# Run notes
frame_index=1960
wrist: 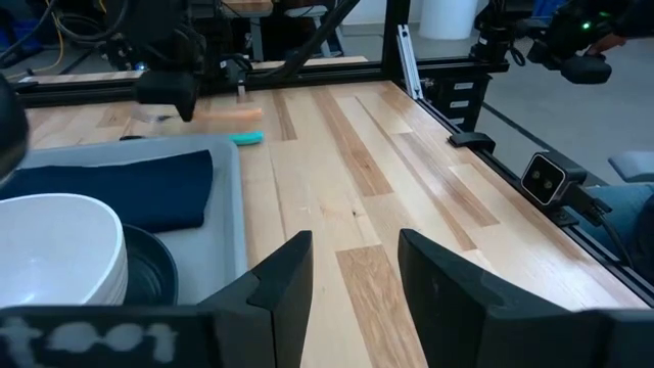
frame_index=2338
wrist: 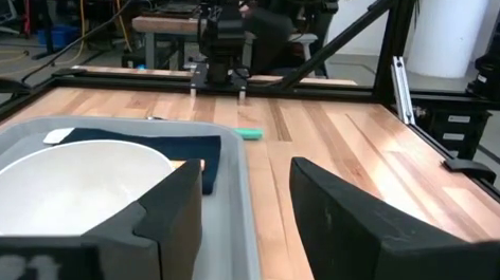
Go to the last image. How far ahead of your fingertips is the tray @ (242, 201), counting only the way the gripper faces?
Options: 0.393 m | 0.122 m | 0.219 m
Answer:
0.219 m
